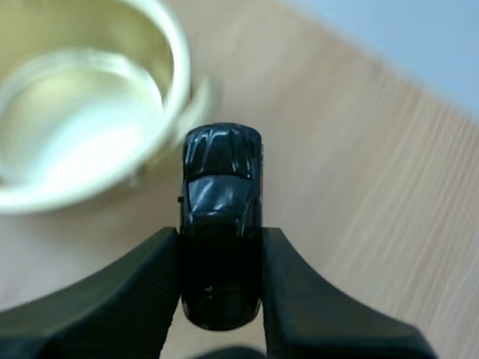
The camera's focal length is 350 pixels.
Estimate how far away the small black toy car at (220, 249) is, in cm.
11.7
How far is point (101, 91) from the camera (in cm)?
26.0
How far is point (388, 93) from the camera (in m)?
0.306
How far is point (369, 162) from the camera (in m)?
0.274
